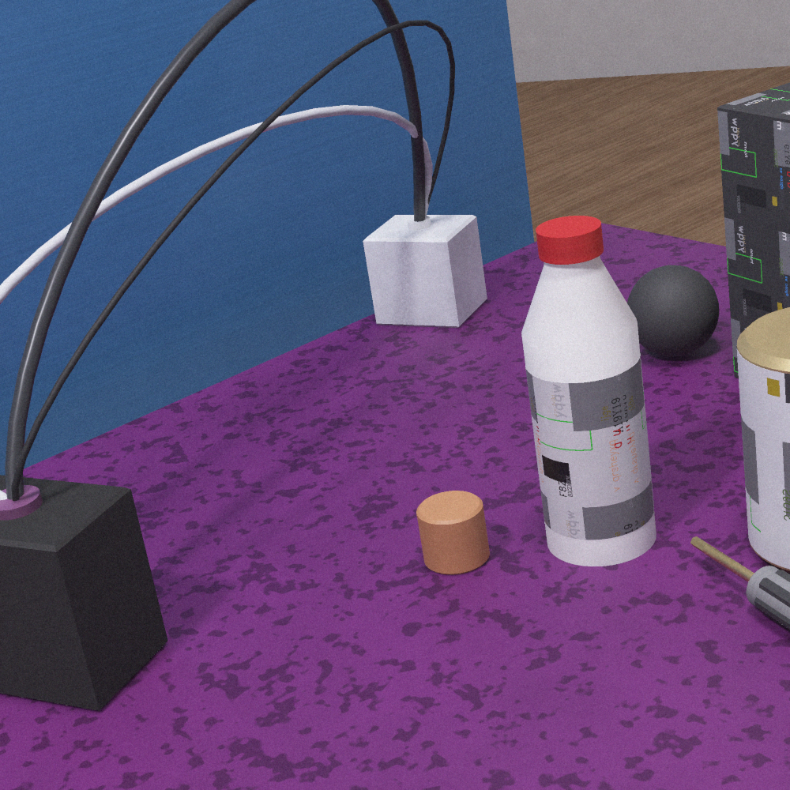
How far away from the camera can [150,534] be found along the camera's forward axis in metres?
0.85

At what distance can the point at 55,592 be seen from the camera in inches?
26.56

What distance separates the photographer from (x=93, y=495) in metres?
0.70

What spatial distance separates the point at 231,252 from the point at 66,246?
15.28 inches

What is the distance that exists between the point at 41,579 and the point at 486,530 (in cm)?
22.1

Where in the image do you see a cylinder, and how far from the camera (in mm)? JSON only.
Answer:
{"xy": [453, 532], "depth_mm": 751}

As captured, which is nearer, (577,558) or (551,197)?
(577,558)

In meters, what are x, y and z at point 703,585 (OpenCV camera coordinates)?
(0.144, 0.089, 0.721)

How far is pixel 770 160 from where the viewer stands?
32.85 inches

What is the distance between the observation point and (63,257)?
0.72 m

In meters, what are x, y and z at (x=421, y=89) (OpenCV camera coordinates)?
(0.020, -0.235, 1.190)

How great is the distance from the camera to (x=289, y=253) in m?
1.14

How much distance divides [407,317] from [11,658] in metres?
0.45

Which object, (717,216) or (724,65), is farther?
(724,65)

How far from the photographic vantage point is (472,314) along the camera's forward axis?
108.0cm

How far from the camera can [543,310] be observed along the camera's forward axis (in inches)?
28.00

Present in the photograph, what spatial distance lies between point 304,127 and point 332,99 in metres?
0.03

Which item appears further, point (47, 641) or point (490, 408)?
point (490, 408)
